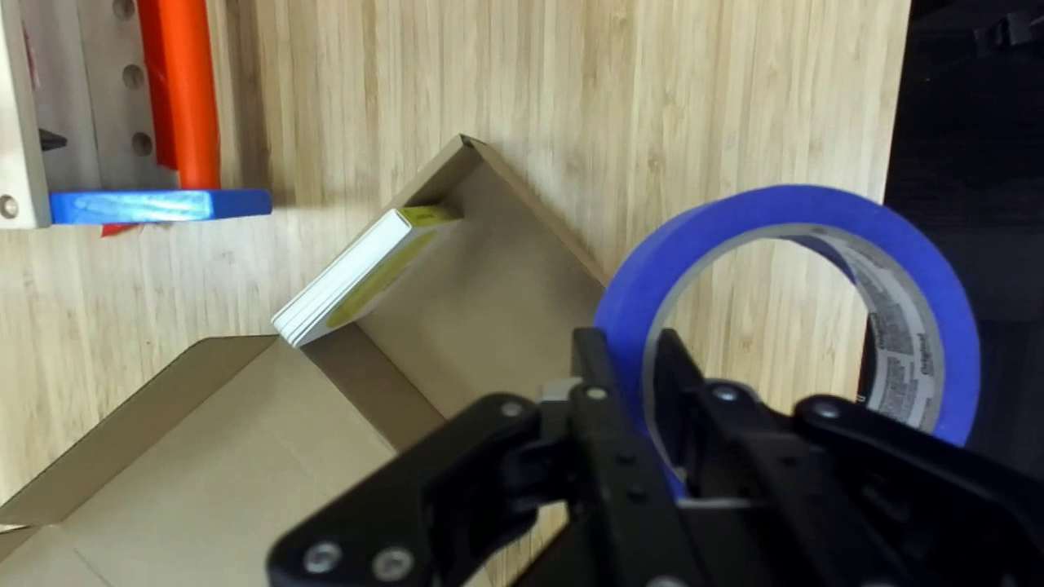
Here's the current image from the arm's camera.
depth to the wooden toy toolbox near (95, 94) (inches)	14.7
